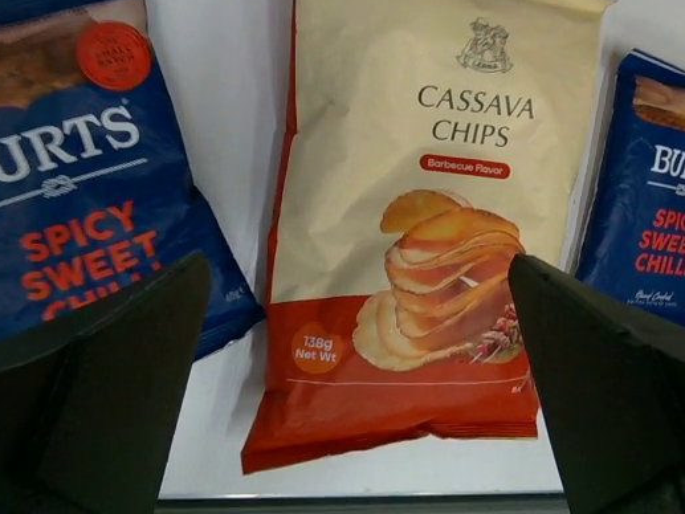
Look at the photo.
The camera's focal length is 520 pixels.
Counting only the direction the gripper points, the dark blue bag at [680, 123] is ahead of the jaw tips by 18.8 cm.
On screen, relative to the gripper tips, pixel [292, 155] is higher.
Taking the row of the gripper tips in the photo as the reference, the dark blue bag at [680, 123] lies above it.
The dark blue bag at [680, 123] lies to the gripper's right.
